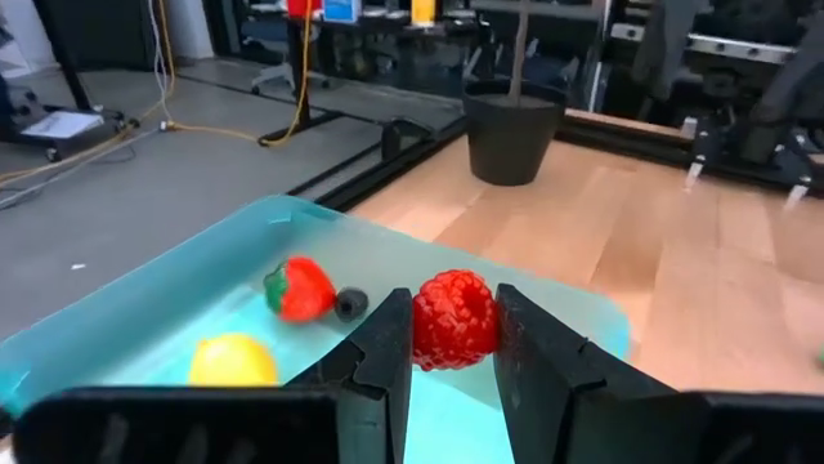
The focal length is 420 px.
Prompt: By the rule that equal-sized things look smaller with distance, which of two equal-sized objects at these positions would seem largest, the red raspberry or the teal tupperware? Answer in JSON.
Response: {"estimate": "the red raspberry"}

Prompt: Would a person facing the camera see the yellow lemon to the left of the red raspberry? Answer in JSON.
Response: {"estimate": "no"}

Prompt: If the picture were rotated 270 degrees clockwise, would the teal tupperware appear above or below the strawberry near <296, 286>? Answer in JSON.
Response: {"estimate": "below"}

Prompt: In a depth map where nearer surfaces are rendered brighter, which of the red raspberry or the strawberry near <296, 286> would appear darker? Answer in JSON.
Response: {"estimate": "the strawberry"}

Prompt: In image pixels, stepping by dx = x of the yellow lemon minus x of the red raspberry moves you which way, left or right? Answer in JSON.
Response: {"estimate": "left"}

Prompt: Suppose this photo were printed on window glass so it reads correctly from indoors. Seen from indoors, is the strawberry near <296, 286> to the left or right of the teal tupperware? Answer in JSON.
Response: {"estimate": "right"}

